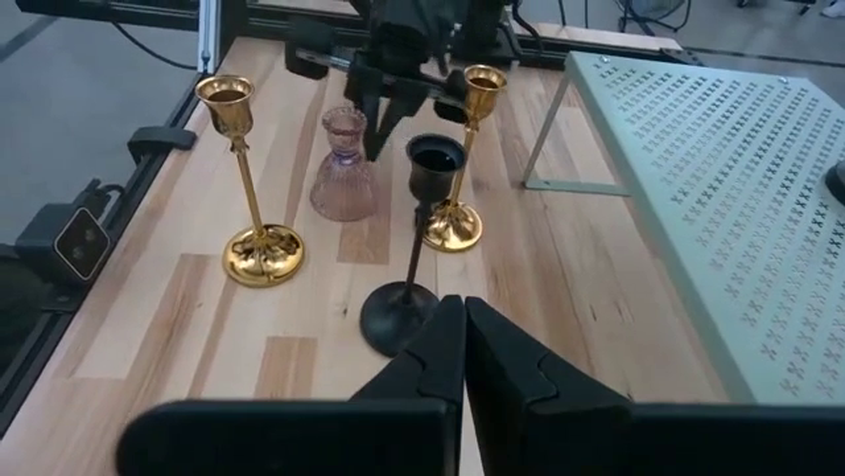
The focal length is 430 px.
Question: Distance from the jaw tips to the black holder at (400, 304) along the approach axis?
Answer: 20.3 centimeters.

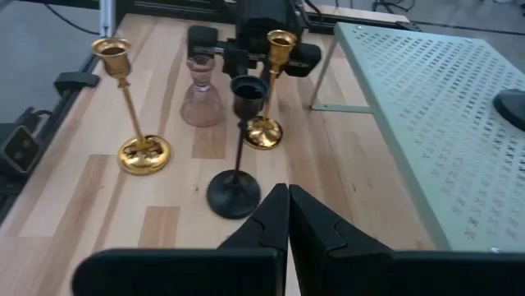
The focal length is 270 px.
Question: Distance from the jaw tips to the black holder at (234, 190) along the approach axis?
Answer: 19.5 centimeters.

